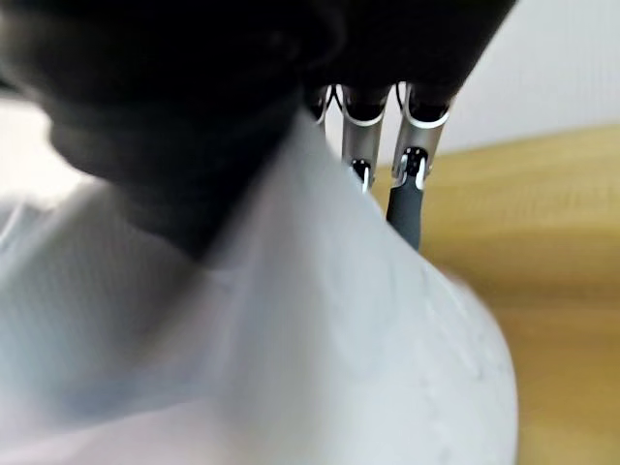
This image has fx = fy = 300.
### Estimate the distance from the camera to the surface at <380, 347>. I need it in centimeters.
6.8

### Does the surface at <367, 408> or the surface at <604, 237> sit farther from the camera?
surface at <604, 237>

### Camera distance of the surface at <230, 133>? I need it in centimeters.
4.6

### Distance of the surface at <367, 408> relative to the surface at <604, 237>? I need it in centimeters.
15.3

